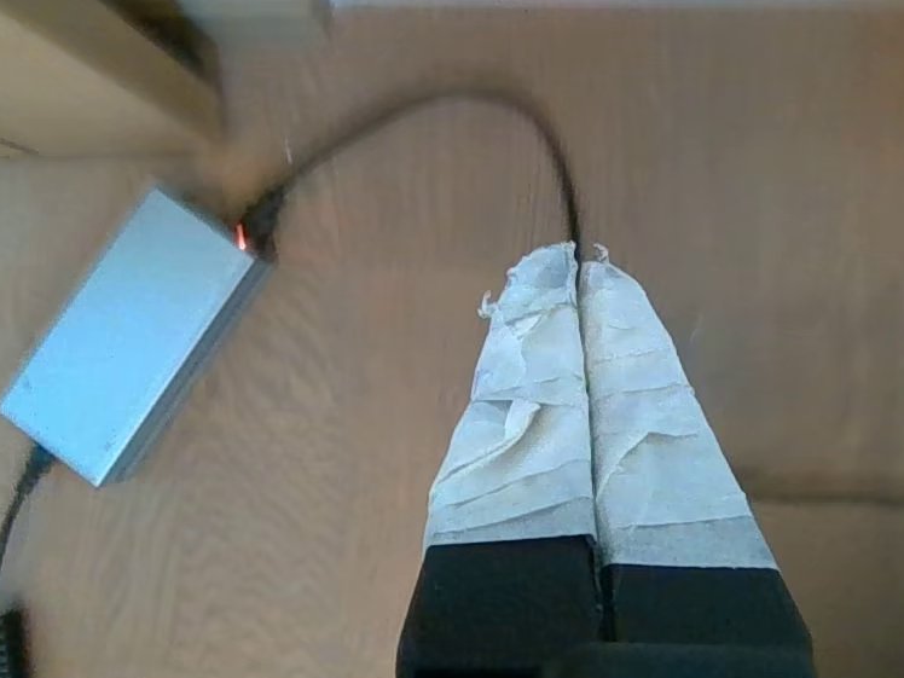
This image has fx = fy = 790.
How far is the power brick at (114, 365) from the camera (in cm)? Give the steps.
True span: about 21.6 cm
Edge pixels: (53, 453), (216, 222)
Apparent span = sqrt((216 - 53)^2 + (453 - 222)^2) = 283 px
Distance = focal length * true span / apparent span = 790 * 21.6 / 283 = 60.3 cm
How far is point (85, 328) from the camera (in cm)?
59.6
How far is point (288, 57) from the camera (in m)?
0.66
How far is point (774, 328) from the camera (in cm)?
62.7
